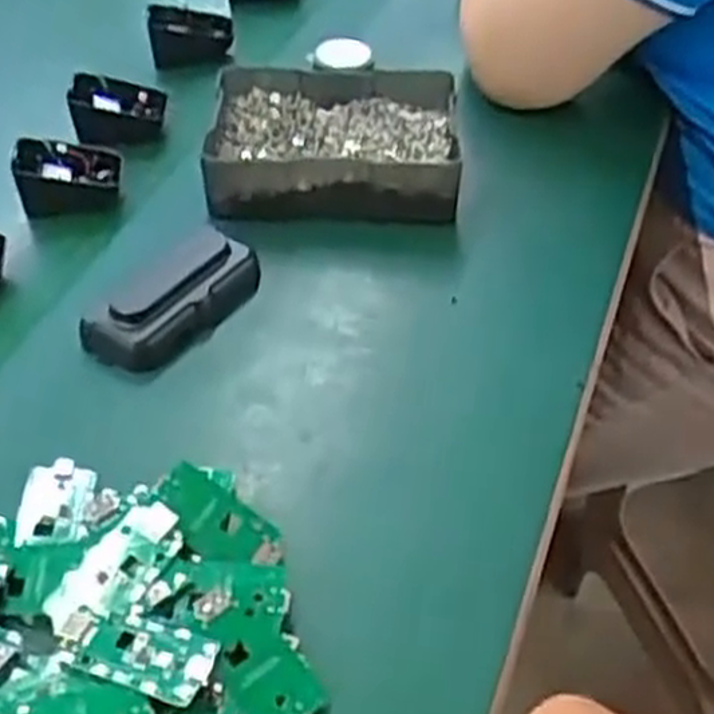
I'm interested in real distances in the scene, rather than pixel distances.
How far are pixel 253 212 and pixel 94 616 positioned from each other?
0.975 ft

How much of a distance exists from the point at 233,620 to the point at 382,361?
18.5 centimetres

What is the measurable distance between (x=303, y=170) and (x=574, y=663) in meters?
0.897

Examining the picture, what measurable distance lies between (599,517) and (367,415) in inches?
29.48

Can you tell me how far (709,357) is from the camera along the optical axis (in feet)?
2.573

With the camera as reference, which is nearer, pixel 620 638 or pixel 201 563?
pixel 201 563

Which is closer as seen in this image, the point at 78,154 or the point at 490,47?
the point at 78,154

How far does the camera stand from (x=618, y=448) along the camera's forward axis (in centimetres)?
88.7

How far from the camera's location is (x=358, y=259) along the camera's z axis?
63.7 centimetres

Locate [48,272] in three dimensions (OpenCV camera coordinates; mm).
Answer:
(-199, -54, 660)

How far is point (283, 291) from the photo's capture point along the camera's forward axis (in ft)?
2.011

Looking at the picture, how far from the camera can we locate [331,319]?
58.7 centimetres

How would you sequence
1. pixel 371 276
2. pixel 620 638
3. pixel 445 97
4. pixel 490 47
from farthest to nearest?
1. pixel 620 638
2. pixel 490 47
3. pixel 445 97
4. pixel 371 276

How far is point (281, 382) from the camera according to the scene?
1.797ft

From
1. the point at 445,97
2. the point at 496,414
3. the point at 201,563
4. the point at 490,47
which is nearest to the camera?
the point at 201,563

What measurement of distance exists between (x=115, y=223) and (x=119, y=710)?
361 millimetres

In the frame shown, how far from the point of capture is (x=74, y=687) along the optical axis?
403 millimetres

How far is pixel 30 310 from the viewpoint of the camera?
0.646 meters

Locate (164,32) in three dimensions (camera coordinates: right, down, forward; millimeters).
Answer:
(-155, -260, 812)

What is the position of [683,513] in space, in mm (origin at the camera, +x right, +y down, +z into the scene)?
(396, 189, 1286)

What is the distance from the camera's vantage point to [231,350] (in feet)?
1.871

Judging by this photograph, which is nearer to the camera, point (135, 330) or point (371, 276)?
point (135, 330)

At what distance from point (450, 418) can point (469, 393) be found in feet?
0.065
